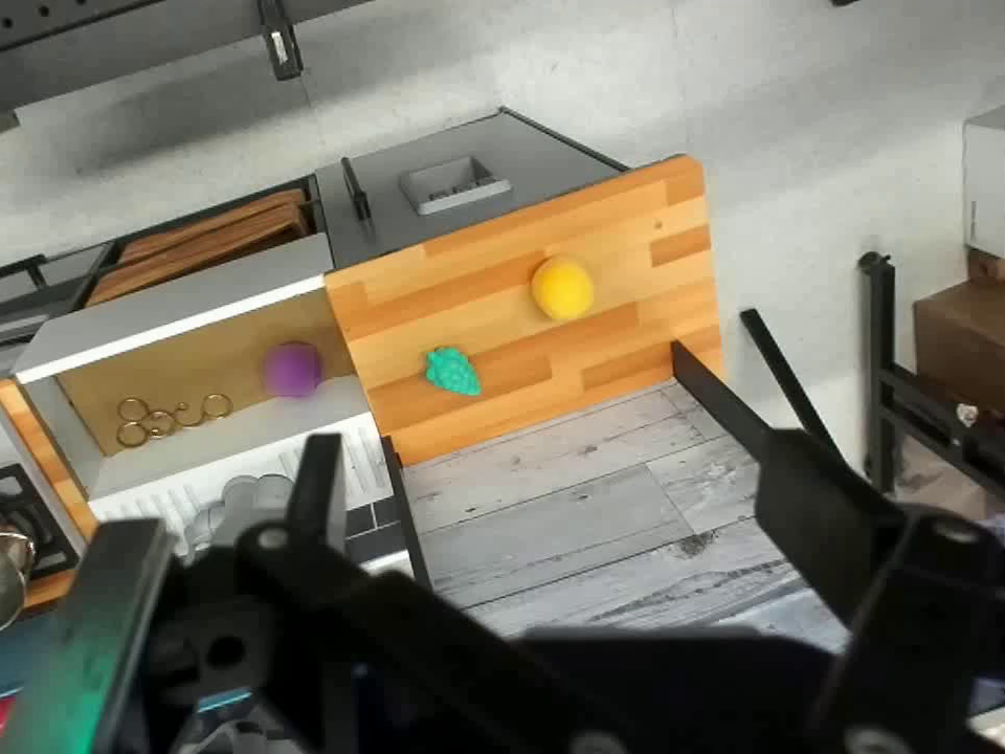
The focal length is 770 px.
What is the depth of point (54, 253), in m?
1.26
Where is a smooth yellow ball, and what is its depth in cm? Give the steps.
Position in the image: (564, 289)
Edge pixels: (548, 260), (577, 317)
Apparent span = √((577 − 548)² + (317 − 260)²) = 64 px
True span ≈ 6.6 cm
Depth = focal length × true span / apparent span = 770 × 6.6 / 64 = 79.4 cm
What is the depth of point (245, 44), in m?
1.17
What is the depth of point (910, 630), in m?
0.09
